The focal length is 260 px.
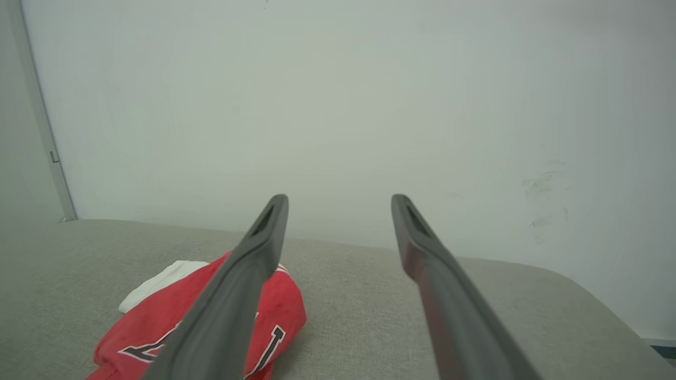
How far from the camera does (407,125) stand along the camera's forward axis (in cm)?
58.5

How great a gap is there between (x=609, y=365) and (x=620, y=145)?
50.6 cm

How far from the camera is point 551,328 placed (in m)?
0.311

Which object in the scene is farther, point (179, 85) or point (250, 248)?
point (179, 85)

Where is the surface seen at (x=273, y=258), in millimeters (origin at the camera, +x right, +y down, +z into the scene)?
(-21, 24, 86)

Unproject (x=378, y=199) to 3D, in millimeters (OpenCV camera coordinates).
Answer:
(103, 30, 641)

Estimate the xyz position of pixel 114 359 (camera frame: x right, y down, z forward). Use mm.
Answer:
(-169, 131, 185)

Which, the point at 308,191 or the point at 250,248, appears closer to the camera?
the point at 250,248

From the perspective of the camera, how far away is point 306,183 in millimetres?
660

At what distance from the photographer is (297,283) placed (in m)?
0.369

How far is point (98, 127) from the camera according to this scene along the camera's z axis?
72.1 cm

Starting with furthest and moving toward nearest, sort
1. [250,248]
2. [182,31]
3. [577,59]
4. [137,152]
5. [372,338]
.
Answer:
[137,152]
[182,31]
[577,59]
[372,338]
[250,248]

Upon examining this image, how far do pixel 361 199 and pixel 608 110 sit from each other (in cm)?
56.2

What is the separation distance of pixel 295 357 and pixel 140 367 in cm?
13.4

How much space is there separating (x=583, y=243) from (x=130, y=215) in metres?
1.256

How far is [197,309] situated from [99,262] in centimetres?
49.2

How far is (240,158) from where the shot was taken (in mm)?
672

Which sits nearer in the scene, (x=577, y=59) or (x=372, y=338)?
(x=372, y=338)

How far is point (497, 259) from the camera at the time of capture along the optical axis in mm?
634

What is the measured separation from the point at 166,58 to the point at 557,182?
98.4cm

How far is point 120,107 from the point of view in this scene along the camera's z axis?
2.264 ft

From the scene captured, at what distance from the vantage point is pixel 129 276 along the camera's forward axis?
0.367m

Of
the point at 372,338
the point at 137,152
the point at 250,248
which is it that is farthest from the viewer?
the point at 137,152
